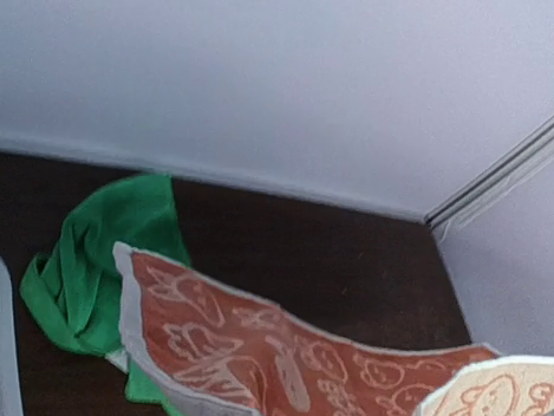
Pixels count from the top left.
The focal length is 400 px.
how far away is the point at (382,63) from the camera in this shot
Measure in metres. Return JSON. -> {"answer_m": 0.483}
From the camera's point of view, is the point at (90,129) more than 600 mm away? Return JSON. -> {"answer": false}
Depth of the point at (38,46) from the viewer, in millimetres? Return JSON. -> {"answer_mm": 340}
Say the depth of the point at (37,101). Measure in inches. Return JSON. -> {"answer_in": 15.4}
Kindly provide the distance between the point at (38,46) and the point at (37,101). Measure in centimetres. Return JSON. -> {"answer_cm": 7.5}
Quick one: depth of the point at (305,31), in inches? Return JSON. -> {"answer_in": 16.6}
